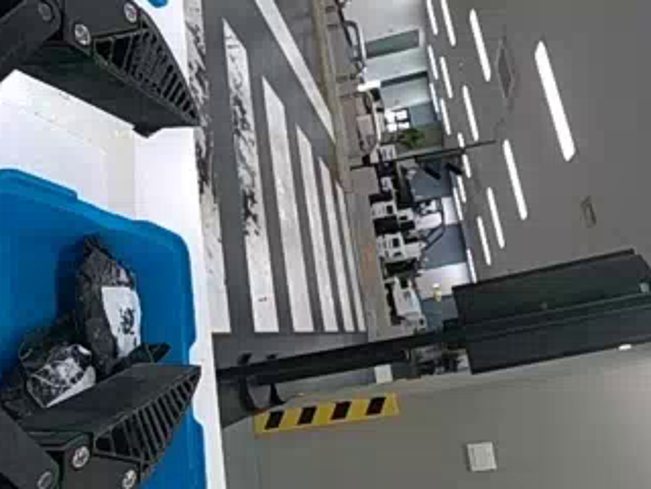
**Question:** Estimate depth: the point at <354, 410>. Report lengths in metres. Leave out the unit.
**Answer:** 2.34

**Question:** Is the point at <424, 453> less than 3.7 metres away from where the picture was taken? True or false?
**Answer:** true

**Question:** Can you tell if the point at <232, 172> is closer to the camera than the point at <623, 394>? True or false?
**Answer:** false

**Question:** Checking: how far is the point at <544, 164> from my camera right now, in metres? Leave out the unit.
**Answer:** 5.05

